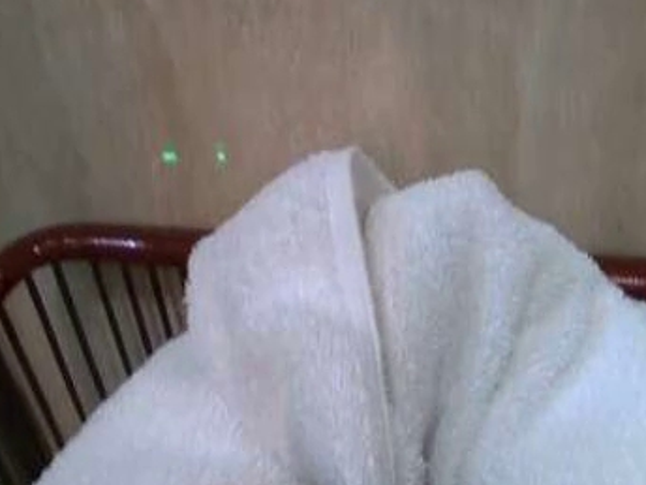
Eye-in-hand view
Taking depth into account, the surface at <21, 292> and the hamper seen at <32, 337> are 3.6 cm apart.
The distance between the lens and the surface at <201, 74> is 27.2 cm.
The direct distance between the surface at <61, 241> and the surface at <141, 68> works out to 8.9 cm.
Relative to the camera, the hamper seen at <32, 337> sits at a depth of 36.1 cm.
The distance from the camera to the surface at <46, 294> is 33.2 cm.
